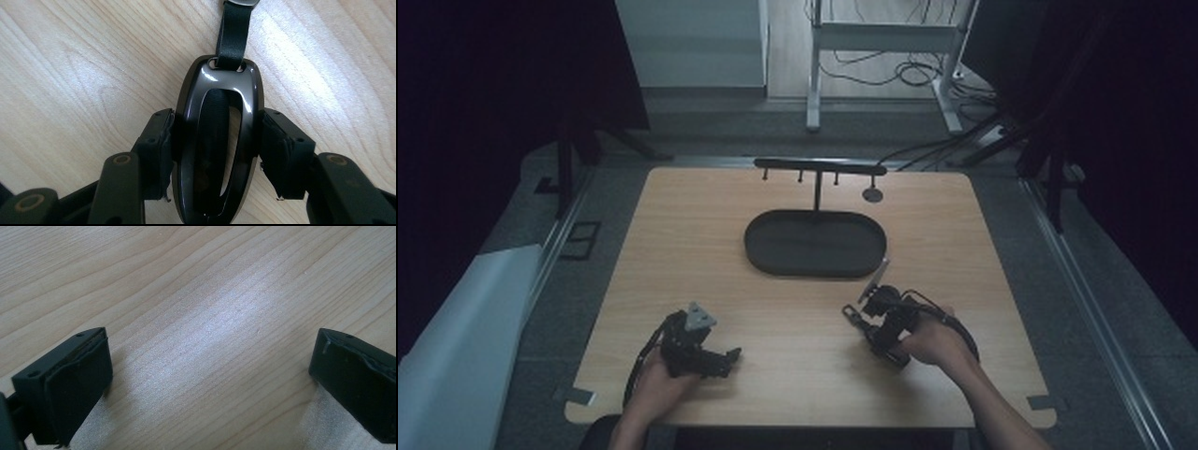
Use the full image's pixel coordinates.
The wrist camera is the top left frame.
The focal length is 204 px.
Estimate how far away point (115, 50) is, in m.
0.111
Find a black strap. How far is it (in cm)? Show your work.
Position in the image: (233, 28)
Edge pixels: (219, 33), (247, 39)
Apparent size = sqrt((247 - 219)^2 + (39 - 33)^2) = 29 px
Physical size ≈ 1.1 cm
Depth = focal length * physical size / apparent size = 204 * 1.1 / 29 = 7.7 cm
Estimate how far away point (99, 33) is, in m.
0.110
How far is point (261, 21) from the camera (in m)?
0.103
